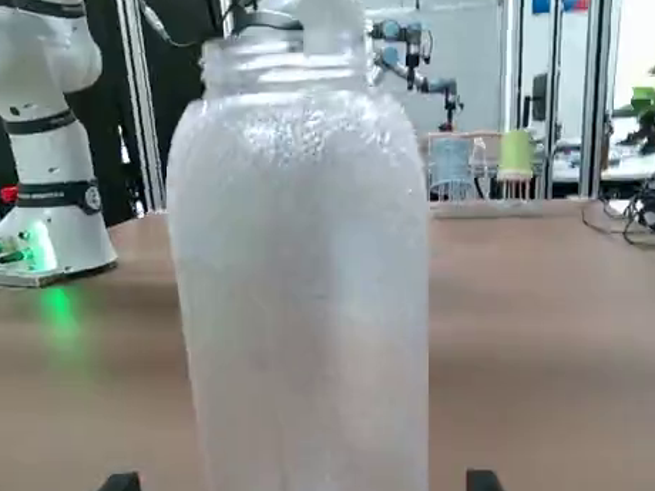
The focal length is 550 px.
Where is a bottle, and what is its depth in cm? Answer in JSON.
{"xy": [298, 198], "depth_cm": 15.4}
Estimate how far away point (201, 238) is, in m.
0.163
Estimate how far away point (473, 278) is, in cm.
75.3
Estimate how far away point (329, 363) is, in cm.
16.9
